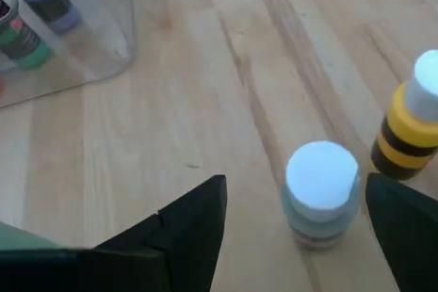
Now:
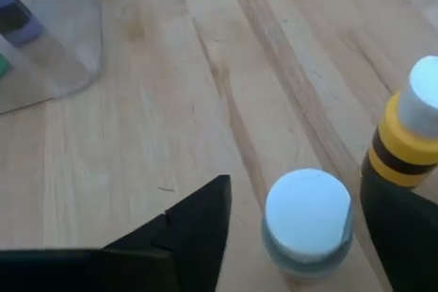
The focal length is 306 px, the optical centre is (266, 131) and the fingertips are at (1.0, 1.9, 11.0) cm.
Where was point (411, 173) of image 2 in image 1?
[416, 155]
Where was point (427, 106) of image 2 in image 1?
[430, 94]
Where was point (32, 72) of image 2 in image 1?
[71, 58]
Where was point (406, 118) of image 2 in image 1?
[411, 104]
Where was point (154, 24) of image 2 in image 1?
[182, 15]
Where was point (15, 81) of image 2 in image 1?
[56, 66]
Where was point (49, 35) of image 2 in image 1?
[86, 25]
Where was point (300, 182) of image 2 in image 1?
[315, 152]
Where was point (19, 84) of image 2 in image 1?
[59, 68]
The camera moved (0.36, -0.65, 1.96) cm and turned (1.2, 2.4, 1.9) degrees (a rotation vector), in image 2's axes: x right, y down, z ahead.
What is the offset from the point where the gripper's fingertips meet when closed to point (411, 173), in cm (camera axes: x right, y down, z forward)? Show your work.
In image 1: (416, 155)
Lens distortion: small
Without the rotation = (416, 155) rotated by (-1.2, -2.4, -1.9) degrees = (401, 156)
Parallax in y = 156 - 173 = -17 px
Pixels from centre = 156 - 131 = 25 px
Depth = (focal length · move down - pixels from centre · move ahead) / parallax = (306 · (-0.65) - 25 · 1.96) / (-17) = (-198.9 - 49) / (-17) = -247.9 / (-17) = 14.6 cm
Right of the camera = (x - centre x) · depth / focal length = (411 - 266) · 14.6 / 306 = 6.9 cm
Down from the camera = (y - centre y) · depth / focal length = (173 - 131) · 14.6 / 306 = 2.0 cm
Offset = (right, down, depth) - fingertips = (6.9, 2.0, 14.6) - (1.0, 1.9, 11.0) = (5.9, 0.1, 3.6) cm
Is that point where the fingertips would close? no
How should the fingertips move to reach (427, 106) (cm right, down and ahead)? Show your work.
In image 1: (430, 94)
Lens distortion: small
Without the rotation = (430, 94) rotated by (-1.2, -2.4, -1.9) degrees = (412, 96)
Parallax in x = 412 - 427 = -15 px
Pixels from centre = 412 - 266 = 146 px
Depth = (focal length · move right - pixels from centre · move ahead) / parallax = (306 · 0.36 - 146 · 1.96) / (-15) = (110.16 - 286.16) / (-15) = -176 / (-15) = 11.7 cm
Right of the camera = (x - centre x) · depth / focal length = (427 - 266) · 11.7 / 306 = 6.2 cm
Down from the camera = (y - centre y) · depth / focal length = (106 - 131) · 11.7 / 306 = -1.0 cm
Offset = (right, down, depth) - fingertips = (6.2, -1.0, 11.7) - (1.0, 1.9, 11.0) = (5.2, -2.9, 0.7) cm
Is that point where the fingertips would close? no
